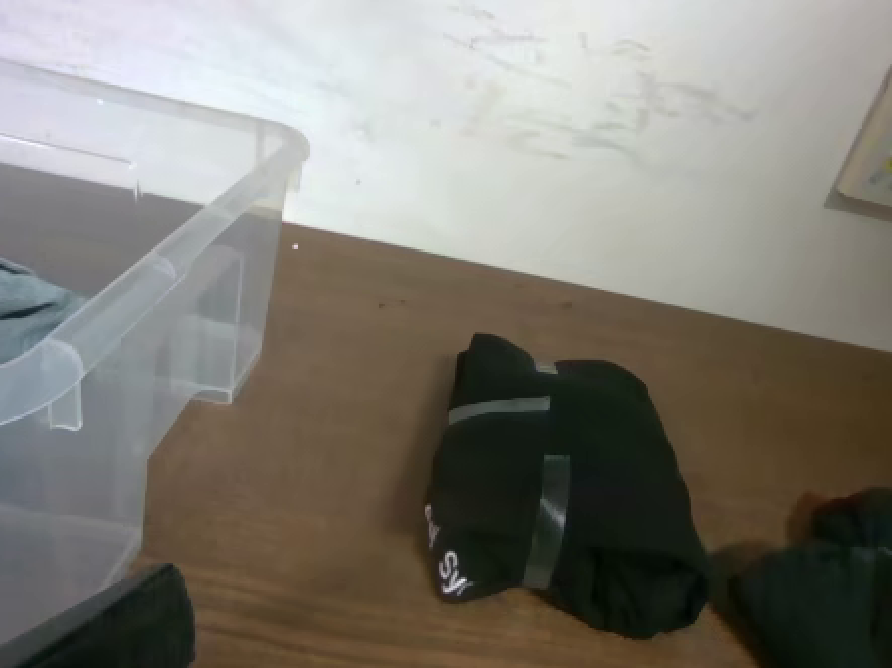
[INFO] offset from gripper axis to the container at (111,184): 233 millimetres to the left and 7 millimetres up.
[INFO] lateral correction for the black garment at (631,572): Right.
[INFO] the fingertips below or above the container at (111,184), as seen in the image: Below.
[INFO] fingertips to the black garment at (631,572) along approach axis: 150 millimetres.
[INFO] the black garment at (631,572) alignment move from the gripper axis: 56 millimetres to the right and 132 millimetres down.
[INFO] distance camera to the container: 383 millimetres.
